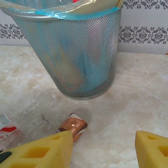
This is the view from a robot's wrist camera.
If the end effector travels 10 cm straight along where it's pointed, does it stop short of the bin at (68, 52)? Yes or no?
Yes

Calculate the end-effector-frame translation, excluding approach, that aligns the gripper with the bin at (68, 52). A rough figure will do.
7 cm left, then 1 cm up

